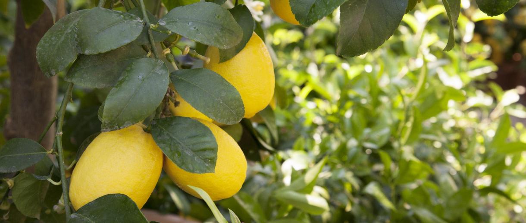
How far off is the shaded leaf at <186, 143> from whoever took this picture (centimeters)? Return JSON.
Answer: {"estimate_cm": 50.7}
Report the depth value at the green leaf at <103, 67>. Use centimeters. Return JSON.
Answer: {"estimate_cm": 51.4}
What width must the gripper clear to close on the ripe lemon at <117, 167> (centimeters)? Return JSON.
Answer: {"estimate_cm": 6.9}
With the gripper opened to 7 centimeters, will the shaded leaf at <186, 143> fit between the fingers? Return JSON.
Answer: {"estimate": true}
